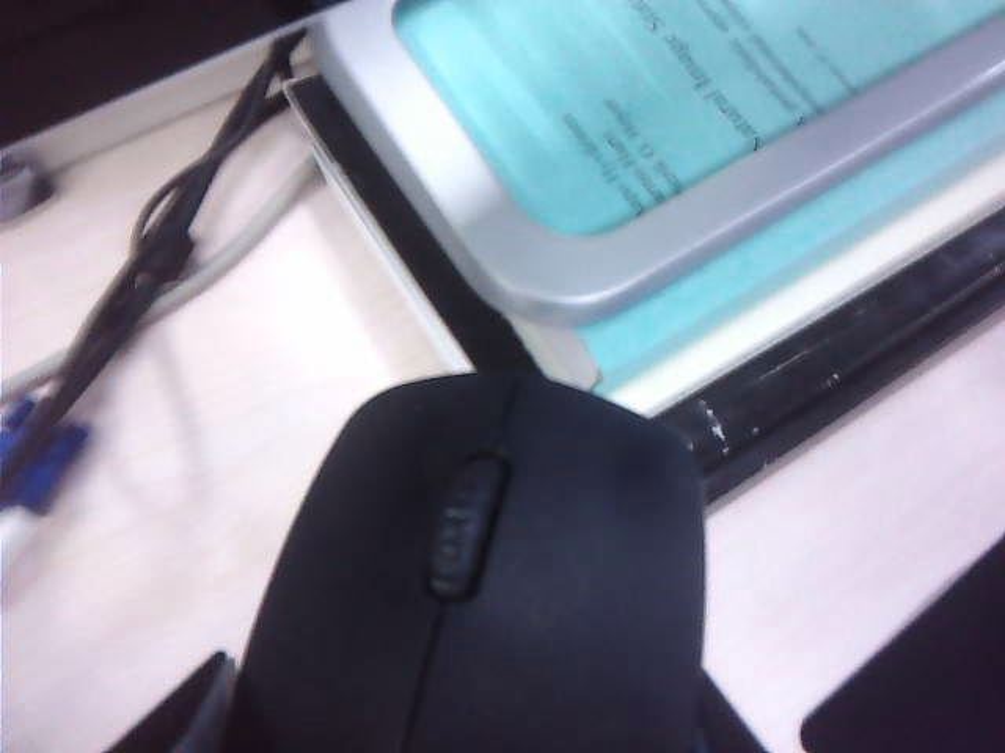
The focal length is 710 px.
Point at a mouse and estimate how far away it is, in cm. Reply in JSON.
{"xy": [487, 589], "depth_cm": 8.6}
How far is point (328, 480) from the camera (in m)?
0.106
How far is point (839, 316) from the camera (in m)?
0.254
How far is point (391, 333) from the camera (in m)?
0.297
